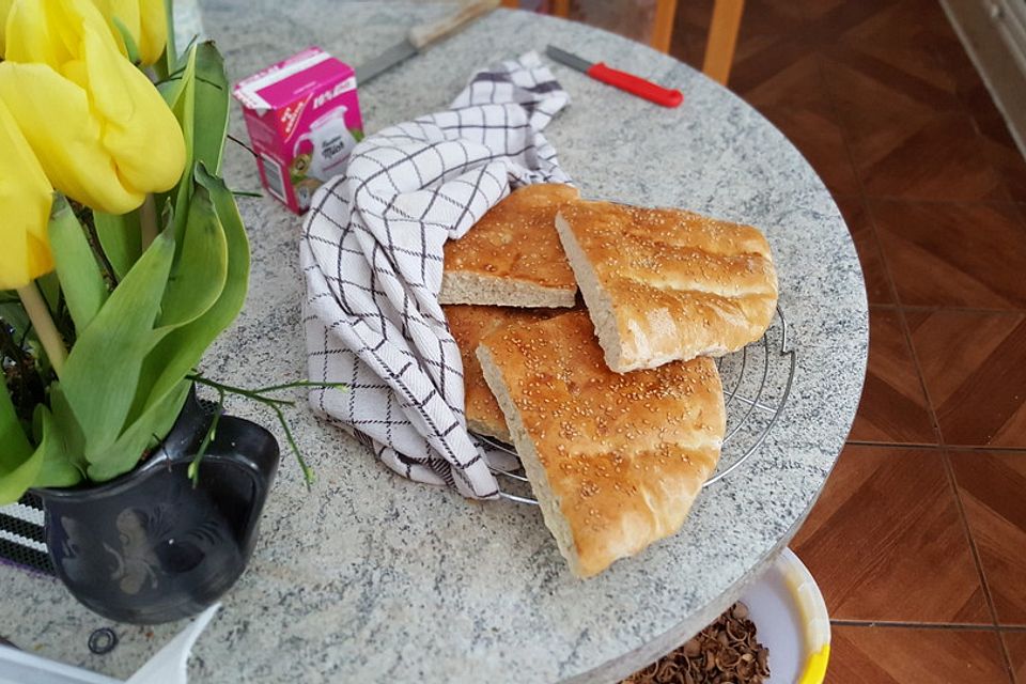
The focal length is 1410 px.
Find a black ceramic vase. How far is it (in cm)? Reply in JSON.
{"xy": [165, 523], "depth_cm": 101.9}
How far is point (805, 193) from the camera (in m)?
1.47
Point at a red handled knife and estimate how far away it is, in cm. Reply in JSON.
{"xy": [619, 78], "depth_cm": 161.9}
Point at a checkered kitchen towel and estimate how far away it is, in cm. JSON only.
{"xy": [406, 261], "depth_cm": 125.6}
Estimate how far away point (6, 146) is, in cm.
81.9
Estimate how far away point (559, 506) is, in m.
1.12
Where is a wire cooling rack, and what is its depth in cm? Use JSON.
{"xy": [741, 403], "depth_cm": 125.6}
